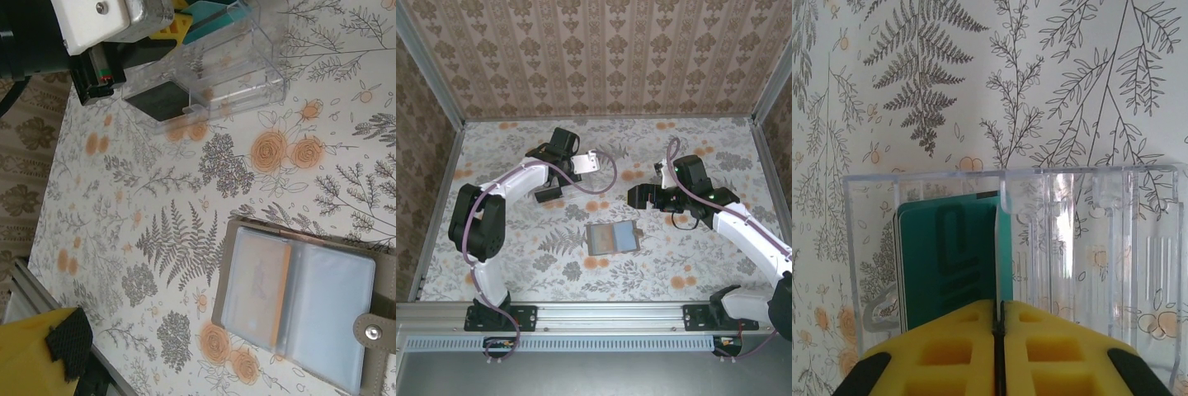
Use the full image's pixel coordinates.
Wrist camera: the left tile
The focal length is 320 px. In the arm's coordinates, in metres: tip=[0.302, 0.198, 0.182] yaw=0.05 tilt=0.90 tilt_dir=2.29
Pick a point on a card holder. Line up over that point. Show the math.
Card holder: at (309, 305)
Going straight down, the gripper lands at: (393, 289)
Error right in the image ~ -0.062 m
Error up in the image ~ -0.012 m
Image right, in the arm's axes = (cos(yaw), sin(yaw)) = (cos(0.05), sin(0.05)) = (0.999, 0.050)
Image up, in the arm's axes = (-sin(yaw), cos(yaw)) = (-0.050, 0.999)
Move = error right * image right + error up * image up = -0.062 * (0.999, 0.050) + (-0.012) * (-0.050, 0.999) = (-0.061, -0.015) m
Target = tip + move = (0.302, 0.198) + (-0.061, -0.015) = (0.241, 0.183) m
Length of the move = sqrt((-0.061)**2 + (-0.015)**2) = 0.063 m
Lined up to begin with (within 0.02 m)? 0.063 >= 0.02, so no
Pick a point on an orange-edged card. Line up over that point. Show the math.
Orange-edged card: at (259, 285)
Going straight down, the gripper lands at: (393, 289)
Error right in the image ~ -0.108 m
Error up in the image ~ 0.002 m
Image right, in the arm's axes = (cos(yaw), sin(yaw)) = (cos(0.05), sin(0.05)) = (0.999, 0.050)
Image up, in the arm's axes = (-sin(yaw), cos(yaw)) = (-0.050, 0.999)
Move = error right * image right + error up * image up = -0.108 * (0.999, 0.050) + 0.002 * (-0.050, 0.999) = (-0.108, -0.003) m
Target = tip + move = (0.302, 0.198) + (-0.108, -0.003) = (0.194, 0.195) m
Length of the move = sqrt((-0.108)**2 + (-0.003)**2) = 0.108 m
Lined up to begin with (within 0.02 m)? 0.108 >= 0.02, so no
